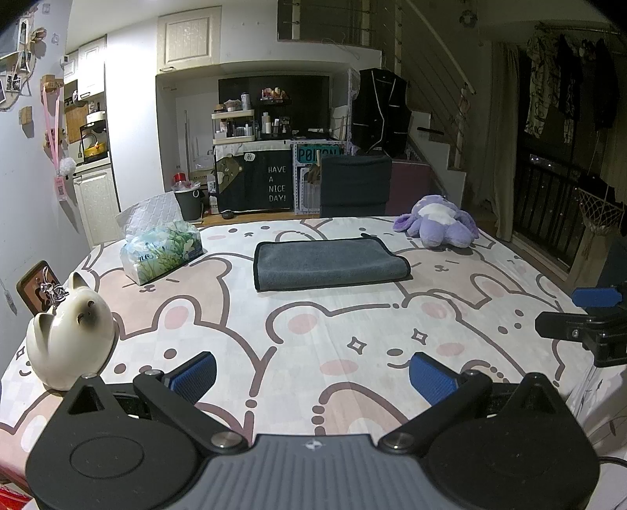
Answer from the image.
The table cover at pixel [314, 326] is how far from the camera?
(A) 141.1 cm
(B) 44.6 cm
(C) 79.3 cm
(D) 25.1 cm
B

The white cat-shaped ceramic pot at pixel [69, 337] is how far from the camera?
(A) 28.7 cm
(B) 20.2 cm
A

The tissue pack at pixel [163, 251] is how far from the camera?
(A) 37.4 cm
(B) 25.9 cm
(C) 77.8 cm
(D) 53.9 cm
D

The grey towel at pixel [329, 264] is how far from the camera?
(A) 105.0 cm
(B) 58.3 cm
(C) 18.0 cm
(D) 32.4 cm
B

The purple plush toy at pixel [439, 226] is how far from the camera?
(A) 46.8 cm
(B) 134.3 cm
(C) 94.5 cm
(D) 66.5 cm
D

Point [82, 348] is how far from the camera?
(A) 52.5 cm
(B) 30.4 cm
B

